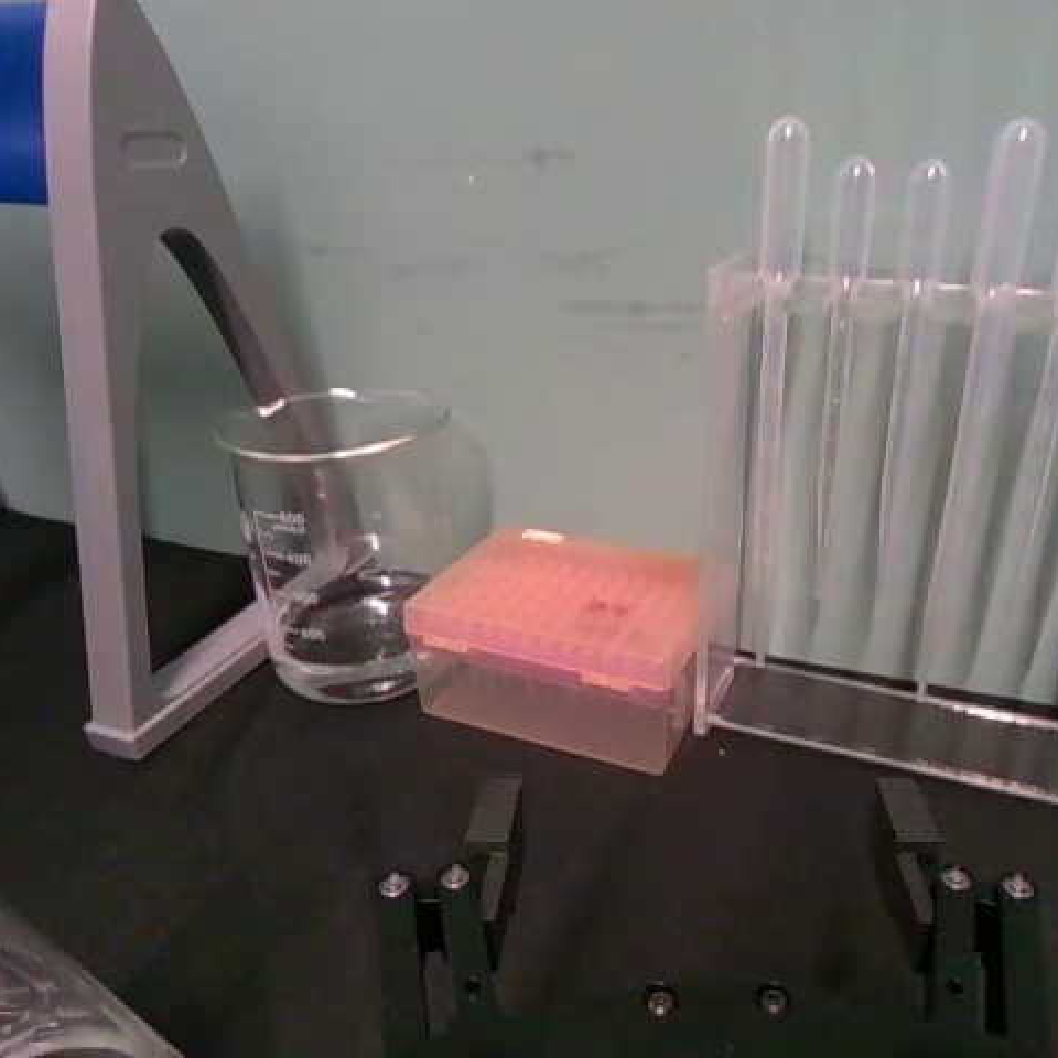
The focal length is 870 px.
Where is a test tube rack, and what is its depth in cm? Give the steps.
Pixel: (935, 446)
Endpoints: (866, 760), (1014, 122)
Apparent span = √((1014 − 866)² + (760 − 122)²) = 655 px
True span ≈ 23.9 cm
Depth = focal length × true span / apparent span = 870 × 23.9 / 655 = 31.7 cm
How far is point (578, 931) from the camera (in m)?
0.272
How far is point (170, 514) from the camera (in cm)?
51.0
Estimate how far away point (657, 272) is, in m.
0.357
